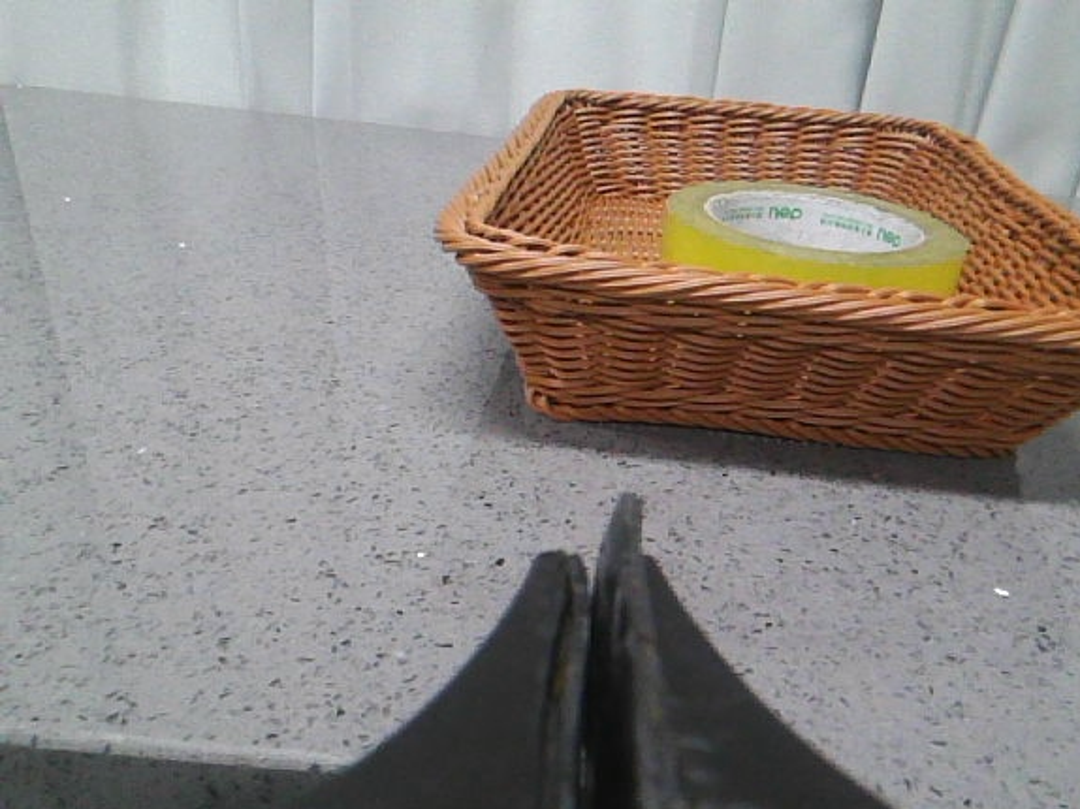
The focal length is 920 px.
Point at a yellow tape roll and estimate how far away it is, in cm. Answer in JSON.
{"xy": [738, 243], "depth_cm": 30.8}
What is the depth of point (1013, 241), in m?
0.407
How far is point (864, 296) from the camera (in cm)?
26.7
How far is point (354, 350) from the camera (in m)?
0.357
